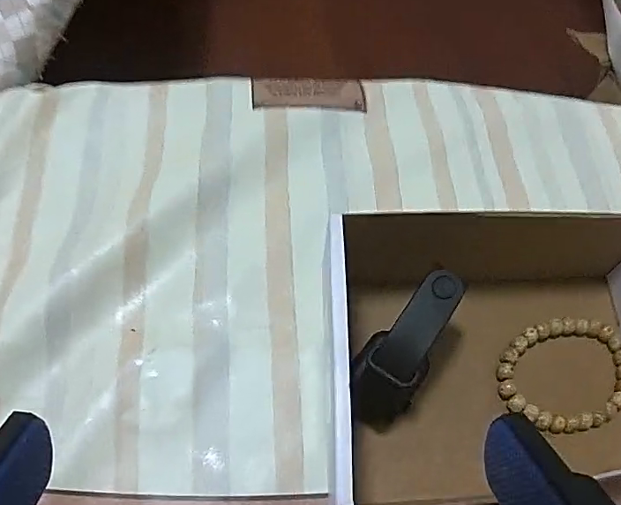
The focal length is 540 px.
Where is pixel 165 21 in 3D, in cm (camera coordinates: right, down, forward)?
(-30.2, -49.4, 105.2)

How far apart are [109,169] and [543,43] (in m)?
1.08

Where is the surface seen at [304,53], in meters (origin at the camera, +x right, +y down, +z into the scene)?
(-0.007, -0.390, 1.014)

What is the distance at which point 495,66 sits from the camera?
102.2 cm

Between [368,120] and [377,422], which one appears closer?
[377,422]

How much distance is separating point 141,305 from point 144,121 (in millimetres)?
131

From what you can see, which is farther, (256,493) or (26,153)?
(26,153)

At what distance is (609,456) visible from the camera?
0.24 m

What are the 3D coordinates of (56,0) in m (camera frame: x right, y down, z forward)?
(-0.243, -0.249, 0.446)

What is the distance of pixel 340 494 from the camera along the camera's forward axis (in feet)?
0.57

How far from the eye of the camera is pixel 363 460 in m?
0.24

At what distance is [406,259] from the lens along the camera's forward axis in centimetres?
26.0

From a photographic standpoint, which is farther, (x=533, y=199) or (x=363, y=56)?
(x=363, y=56)

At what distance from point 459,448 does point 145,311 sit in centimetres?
17.6

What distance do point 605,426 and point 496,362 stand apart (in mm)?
75

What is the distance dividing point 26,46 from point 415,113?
0.34m

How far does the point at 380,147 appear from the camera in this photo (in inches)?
12.97

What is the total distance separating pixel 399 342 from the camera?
0.732 ft

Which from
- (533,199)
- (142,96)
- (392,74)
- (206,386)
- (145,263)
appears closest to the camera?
(206,386)

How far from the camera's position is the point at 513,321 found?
0.28 metres

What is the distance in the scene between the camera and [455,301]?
0.23 meters

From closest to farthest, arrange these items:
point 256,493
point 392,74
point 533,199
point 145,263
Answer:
point 256,493 < point 145,263 < point 533,199 < point 392,74

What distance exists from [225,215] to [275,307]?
0.204ft
